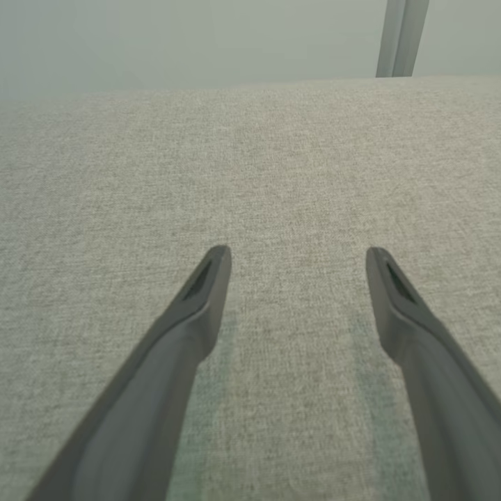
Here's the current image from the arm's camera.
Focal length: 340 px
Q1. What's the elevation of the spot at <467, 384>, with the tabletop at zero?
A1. 4.4 centimetres.

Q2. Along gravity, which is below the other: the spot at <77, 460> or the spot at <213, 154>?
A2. The spot at <213, 154>.

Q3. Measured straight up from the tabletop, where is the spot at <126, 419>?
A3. 4.3 centimetres.

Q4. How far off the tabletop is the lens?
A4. 10.7 centimetres.

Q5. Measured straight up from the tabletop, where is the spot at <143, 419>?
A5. 4.1 centimetres.

